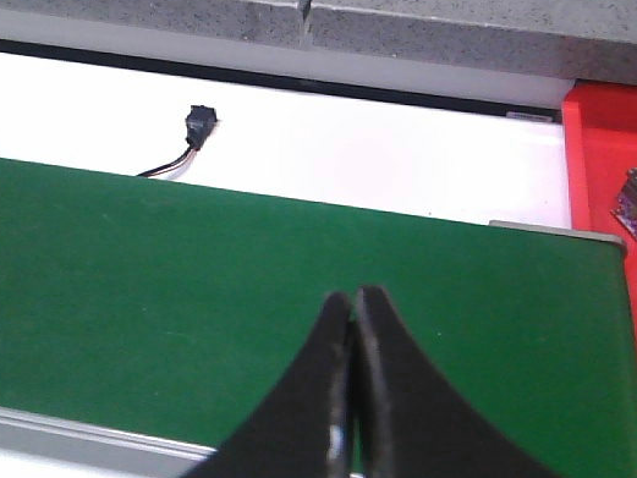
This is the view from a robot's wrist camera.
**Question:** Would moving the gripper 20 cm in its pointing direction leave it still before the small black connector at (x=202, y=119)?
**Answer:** yep

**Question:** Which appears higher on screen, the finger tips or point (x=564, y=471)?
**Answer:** the finger tips

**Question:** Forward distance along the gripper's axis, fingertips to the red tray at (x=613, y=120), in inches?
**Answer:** 15.1

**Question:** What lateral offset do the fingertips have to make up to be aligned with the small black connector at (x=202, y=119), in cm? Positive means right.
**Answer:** -12.8

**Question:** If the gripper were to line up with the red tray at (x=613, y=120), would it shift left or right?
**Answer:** right

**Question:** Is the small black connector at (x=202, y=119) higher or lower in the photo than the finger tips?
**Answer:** higher

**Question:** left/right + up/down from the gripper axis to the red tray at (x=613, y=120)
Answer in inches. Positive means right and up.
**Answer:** 8.3, -2.5

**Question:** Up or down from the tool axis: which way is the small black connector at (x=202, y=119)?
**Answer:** down

